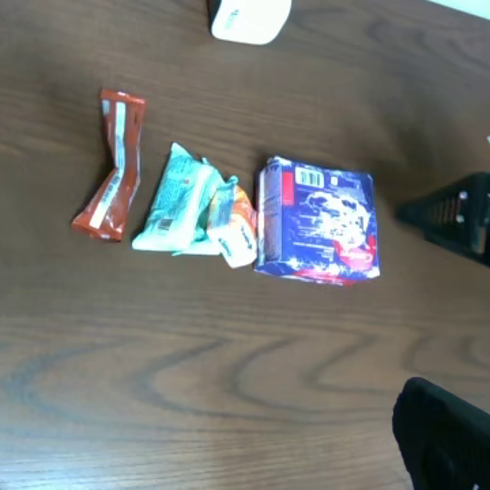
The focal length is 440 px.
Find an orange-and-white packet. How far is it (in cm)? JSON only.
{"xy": [232, 213], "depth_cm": 43.0}
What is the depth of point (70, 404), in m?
0.397
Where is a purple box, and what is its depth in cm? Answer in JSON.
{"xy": [317, 210], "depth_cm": 45.9}
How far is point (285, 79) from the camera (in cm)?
56.6
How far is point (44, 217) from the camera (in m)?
0.426
